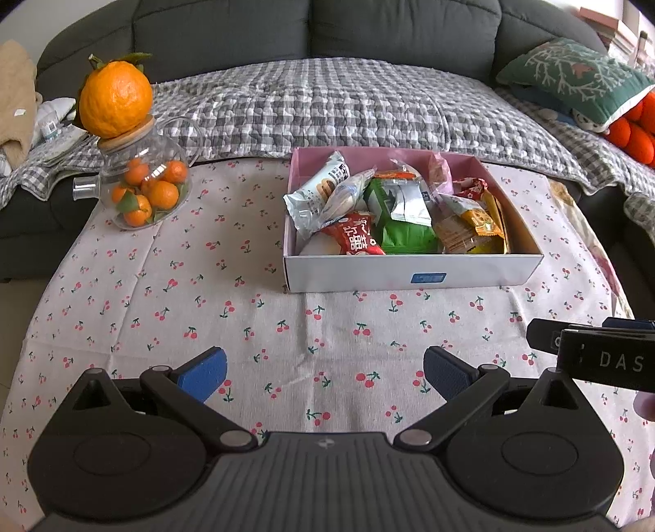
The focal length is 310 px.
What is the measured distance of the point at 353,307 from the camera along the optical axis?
263mm

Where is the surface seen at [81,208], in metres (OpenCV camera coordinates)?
(-0.443, -0.126, 0.414)

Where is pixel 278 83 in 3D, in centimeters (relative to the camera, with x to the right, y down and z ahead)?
(-8.5, -36.0, 47.6)

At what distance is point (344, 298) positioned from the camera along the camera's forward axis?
10.62 inches

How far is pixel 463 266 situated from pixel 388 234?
74 mm

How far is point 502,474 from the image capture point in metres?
0.04

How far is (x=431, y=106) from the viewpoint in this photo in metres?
0.42

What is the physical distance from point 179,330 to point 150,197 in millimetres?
198

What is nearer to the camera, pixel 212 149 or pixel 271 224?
pixel 271 224

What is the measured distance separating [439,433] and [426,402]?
0.16 m

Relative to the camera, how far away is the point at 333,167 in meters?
0.33

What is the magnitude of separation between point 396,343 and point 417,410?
59 mm

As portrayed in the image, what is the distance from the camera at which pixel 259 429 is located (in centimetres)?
20.0

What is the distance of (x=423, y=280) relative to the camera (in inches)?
10.34

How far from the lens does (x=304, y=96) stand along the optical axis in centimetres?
41.5

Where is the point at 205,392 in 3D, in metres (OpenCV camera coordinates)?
(-0.049, 0.047, 0.111)

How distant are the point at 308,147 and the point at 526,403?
1.202 feet

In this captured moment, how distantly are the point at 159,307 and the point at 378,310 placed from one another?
21.1 cm

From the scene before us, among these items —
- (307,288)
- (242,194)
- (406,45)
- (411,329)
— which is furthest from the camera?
(406,45)

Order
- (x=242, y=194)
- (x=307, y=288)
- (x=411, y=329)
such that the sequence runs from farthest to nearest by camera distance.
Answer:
(x=242, y=194), (x=307, y=288), (x=411, y=329)

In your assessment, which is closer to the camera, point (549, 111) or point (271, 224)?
point (271, 224)

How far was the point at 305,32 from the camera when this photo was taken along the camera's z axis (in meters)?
0.67

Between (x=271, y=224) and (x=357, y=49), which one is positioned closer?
(x=271, y=224)
